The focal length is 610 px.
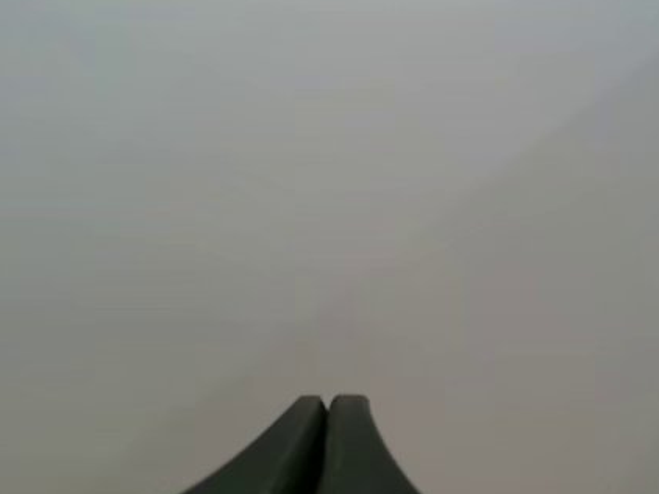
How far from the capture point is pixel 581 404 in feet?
1.365

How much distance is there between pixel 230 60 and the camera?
1.243 ft

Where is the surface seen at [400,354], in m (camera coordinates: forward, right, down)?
(0.416, 0.050, 0.074)

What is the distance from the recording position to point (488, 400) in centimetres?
42.0

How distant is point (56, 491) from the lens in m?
0.454

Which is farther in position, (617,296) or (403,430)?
(403,430)

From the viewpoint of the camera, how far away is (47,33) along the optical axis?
38.3cm

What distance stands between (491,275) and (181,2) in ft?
0.844

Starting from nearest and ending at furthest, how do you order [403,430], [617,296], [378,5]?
[378,5]
[617,296]
[403,430]

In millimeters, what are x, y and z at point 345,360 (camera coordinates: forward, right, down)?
(419, 12, 78)

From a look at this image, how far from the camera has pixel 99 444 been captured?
444mm

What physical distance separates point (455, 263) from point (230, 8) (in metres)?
0.211

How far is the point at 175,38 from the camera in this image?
1.241 ft

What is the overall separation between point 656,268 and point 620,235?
0.118 feet

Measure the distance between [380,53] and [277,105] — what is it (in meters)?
0.071

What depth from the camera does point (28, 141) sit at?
39.9 cm

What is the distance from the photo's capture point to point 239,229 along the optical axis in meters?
0.403

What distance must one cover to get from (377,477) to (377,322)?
33.4 cm

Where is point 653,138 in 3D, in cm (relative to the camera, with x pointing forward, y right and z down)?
(37.1, 21.0, -7.1)

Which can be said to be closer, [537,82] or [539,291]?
[537,82]

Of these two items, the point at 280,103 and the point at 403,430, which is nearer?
the point at 280,103

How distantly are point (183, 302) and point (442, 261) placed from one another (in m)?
0.175

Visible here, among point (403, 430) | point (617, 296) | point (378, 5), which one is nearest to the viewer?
point (378, 5)
